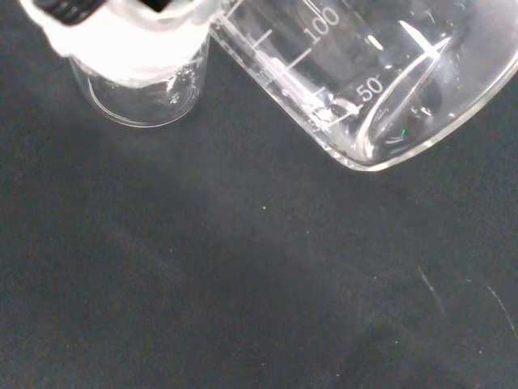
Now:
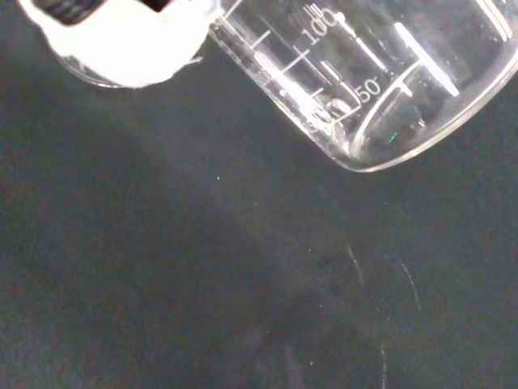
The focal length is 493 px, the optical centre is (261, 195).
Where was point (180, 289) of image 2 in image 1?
[233, 332]
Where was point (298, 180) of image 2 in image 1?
[352, 202]
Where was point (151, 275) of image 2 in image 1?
[200, 317]
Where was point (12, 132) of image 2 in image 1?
[51, 180]
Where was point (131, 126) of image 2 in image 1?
[169, 162]
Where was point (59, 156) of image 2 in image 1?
[98, 199]
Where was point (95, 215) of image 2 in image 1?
[136, 257]
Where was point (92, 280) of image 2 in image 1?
[137, 327]
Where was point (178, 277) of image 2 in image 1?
[229, 318]
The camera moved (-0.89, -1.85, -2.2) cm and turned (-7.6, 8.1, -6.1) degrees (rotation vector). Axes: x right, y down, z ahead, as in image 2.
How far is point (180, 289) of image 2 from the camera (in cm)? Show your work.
Match in image 1: (233, 332)
Lens distortion: small
With the camera's turn undone = (233, 332) rotated by (7.6, -8.1, 6.1) degrees = (153, 258)
Disparity in y = 258 - 289 = -31 px
Pixels from centre = 258 - 195 = 63 px
Depth = (focal length * move down - pixels from centre * move ahead) / disparity = (493 * (-1.85) - 63 * (-2.2)) / (-31) = (-912.05 - (-138.6)) / (-31) = -773.45 / (-31) = 25.0 cm
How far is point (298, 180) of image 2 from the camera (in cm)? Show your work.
Match in image 1: (352, 202)
Lens distortion: small
With the camera's turn undone = (352, 202) rotated by (7.6, -8.1, 6.1) degrees = (284, 143)
Disparity in y = 143 - 180 = -37 px
Pixels from centre = 143 - 195 = -52 px
Depth = (focal length * move down - pixels from centre * move ahead) / disparity = (493 * (-1.85) - (-52) * (-2.2)) / (-37) = (-912.05 - 114.4) / (-37) = -1026.45 / (-37) = 27.7 cm
